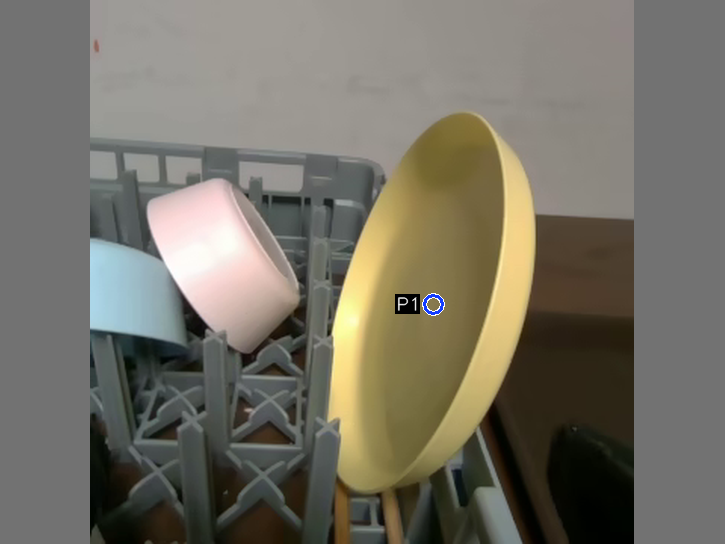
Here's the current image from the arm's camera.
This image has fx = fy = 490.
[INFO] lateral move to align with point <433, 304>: right by 6cm
